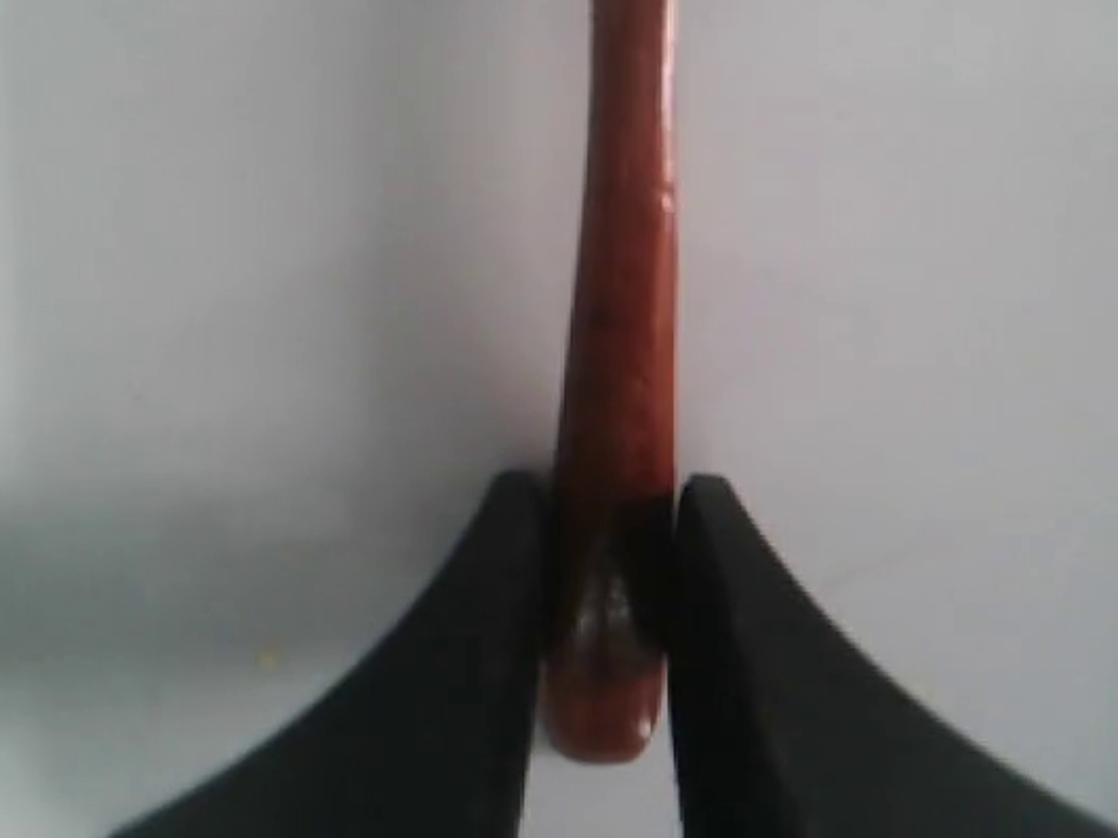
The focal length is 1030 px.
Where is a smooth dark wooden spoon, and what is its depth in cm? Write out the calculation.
Location: (613, 479)
Edge pixels: (575, 292), (674, 296)
Apparent size = √((674 − 575)² + (296 − 292)²) = 99 px
Actual size ≈ 1.0 cm
Depth = focal length × actual size / apparent size = 1030 × 1.0 / 99 = 10.4 cm
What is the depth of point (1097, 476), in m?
0.134
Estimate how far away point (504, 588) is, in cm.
9.1
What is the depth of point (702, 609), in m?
0.092
